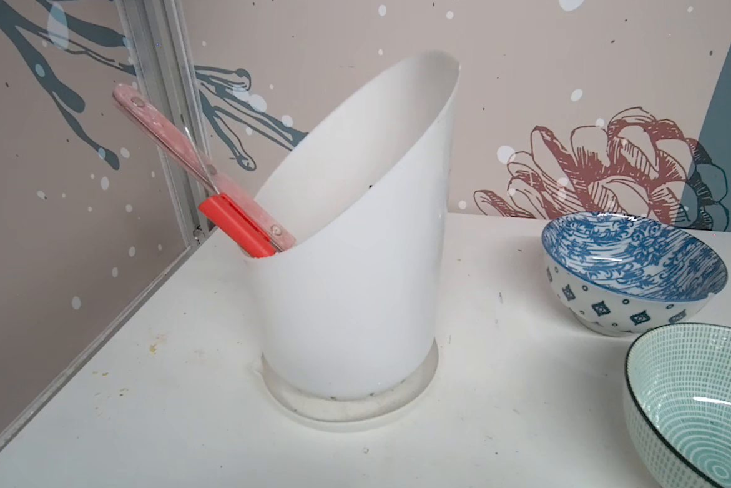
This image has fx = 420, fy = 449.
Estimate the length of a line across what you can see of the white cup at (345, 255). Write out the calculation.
Real size: about 16.8 cm
Opposite edges: (333, 399), (359, 89)
Size in pixels = sqrt((359 - 333)^2 + (399 - 89)^2) = 311 px
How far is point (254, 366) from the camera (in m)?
0.288
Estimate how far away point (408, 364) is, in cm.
23.3
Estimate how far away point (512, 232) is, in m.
0.442
